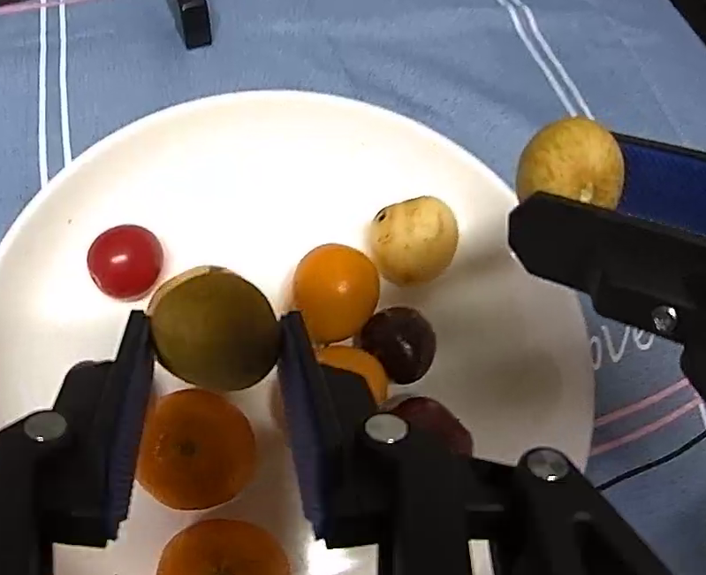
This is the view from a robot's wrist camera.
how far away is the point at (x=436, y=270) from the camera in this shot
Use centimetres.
Approximately 23.2 cm
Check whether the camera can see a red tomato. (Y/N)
Y
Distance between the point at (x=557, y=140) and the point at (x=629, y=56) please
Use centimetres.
Approximately 32.2 cm
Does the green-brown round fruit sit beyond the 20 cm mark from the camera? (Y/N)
N
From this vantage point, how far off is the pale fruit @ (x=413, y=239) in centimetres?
Approximately 22.2 cm
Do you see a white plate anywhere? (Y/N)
Y
